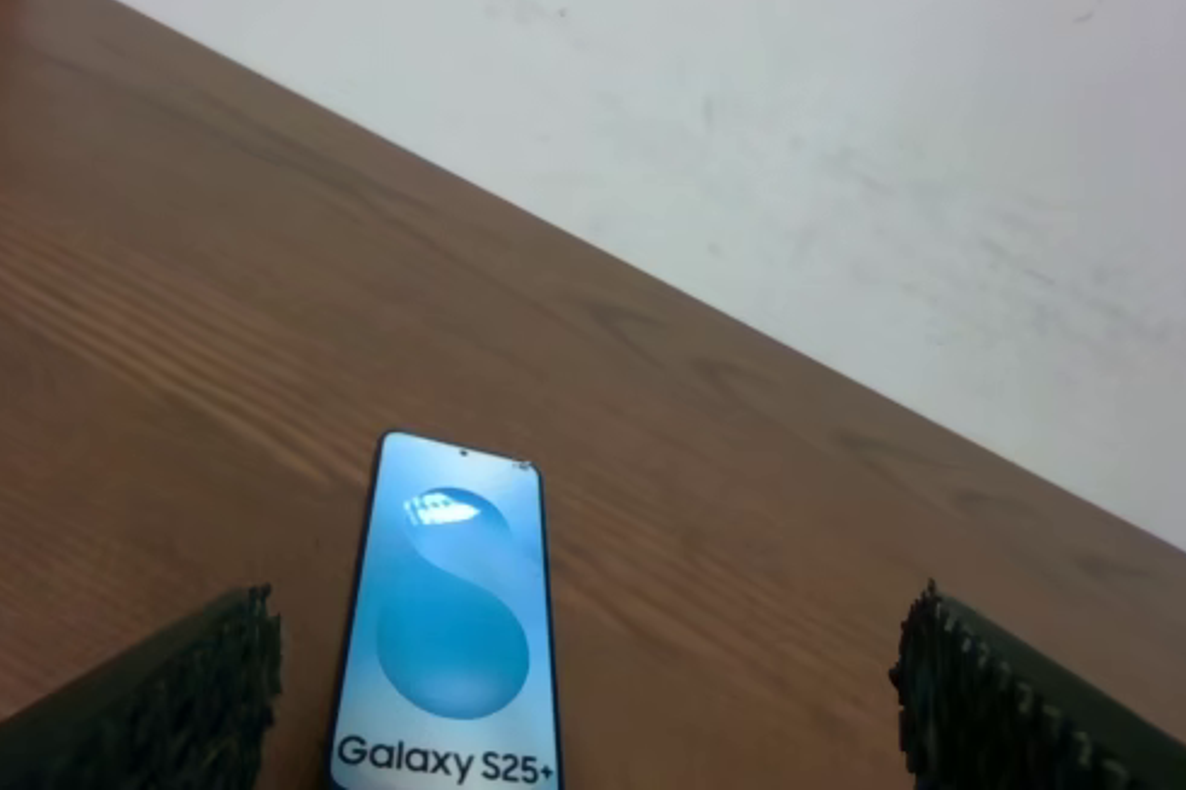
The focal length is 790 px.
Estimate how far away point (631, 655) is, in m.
0.32
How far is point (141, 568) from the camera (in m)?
0.26
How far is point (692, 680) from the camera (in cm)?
31.9
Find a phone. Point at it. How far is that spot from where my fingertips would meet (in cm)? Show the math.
Where the fingertips would meet: at (587, 634), depth ≈ 9.5 cm
Phone: at (448, 680), depth ≈ 26.3 cm
Ahead = object depth - fingertip depth = 26.3 - 9.5 = 16.8 cm
Right of the fingertips ≈ -4.9 cm
Down from the fingertips ≈ 7.5 cm
Total distance = sqrt(ahead^2 + right^2 + down^2) = sqrt(16.8^2 + (-4.9)^2 + 7.5^2) = 19.0 cm
